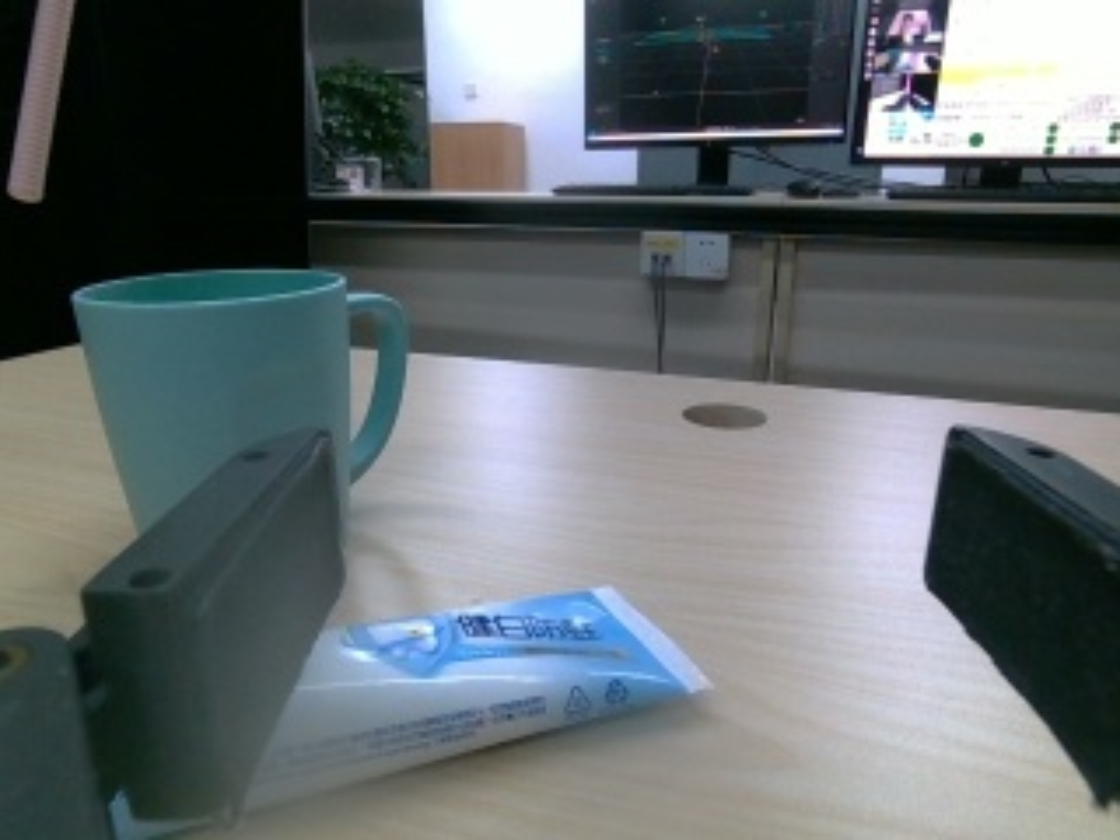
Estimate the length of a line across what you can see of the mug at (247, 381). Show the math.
True span ≈ 11.5 cm
Endpoints: (99, 410), (408, 351)
Span in the image = √((408 - 99)² + (410 - 351)²) = 315 px
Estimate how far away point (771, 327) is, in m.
1.473
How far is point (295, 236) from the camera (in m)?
1.647
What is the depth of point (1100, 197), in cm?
124.0
